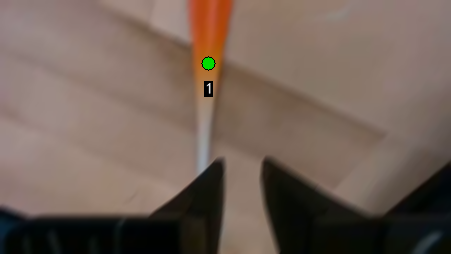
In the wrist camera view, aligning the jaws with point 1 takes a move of 0.018 meters left and 0.046 meters up.
